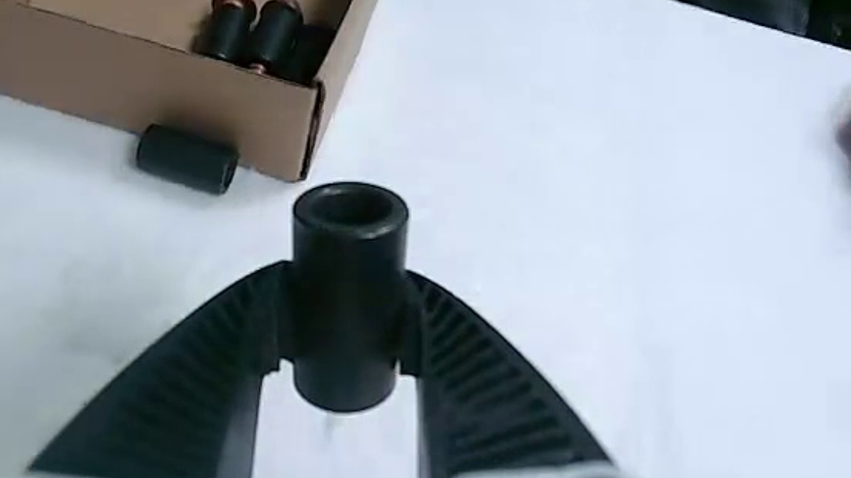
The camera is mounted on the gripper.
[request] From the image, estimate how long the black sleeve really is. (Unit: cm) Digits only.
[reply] 4.4
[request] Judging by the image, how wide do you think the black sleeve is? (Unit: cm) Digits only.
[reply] 2.3
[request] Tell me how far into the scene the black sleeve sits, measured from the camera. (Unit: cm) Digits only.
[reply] 12.0
